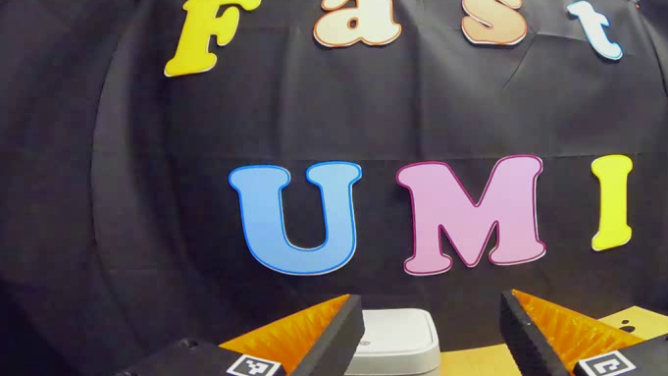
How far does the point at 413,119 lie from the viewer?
685mm

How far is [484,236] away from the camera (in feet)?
2.115

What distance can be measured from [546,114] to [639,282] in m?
0.636

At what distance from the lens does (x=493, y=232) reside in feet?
2.109

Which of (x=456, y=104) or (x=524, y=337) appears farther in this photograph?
(x=456, y=104)

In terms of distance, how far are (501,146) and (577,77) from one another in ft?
1.044

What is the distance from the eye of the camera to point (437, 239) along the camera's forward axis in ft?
2.200

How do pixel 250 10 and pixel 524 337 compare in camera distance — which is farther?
pixel 250 10

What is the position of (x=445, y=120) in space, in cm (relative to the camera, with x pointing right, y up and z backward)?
(25.3, 17.5, -66.6)

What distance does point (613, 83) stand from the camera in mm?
538

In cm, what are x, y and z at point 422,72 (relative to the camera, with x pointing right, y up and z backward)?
(20.1, 31.4, -67.7)

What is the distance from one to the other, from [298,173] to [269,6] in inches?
21.65

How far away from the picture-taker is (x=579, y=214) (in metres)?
0.584

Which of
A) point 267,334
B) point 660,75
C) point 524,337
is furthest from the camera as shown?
point 660,75

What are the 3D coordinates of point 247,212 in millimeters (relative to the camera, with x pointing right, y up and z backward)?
(-211, -70, -738)

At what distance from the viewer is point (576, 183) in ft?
1.916

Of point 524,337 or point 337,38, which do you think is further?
point 337,38

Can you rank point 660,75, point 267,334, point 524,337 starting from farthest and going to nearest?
point 660,75 > point 267,334 > point 524,337

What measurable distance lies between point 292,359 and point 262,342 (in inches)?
0.60

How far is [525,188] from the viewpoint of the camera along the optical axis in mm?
615

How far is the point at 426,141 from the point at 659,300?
3.070ft

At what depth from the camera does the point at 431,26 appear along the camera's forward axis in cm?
67.5

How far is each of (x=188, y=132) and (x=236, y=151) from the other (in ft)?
0.556
